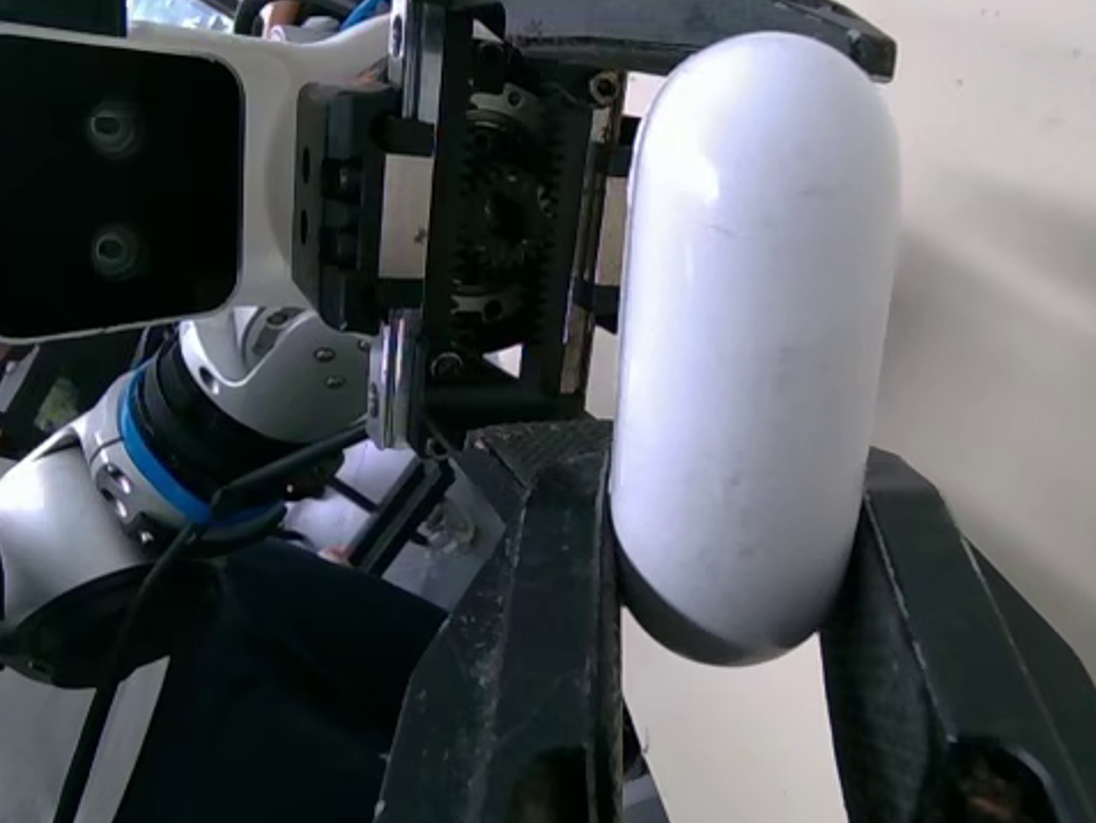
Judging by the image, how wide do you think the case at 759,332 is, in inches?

0.8

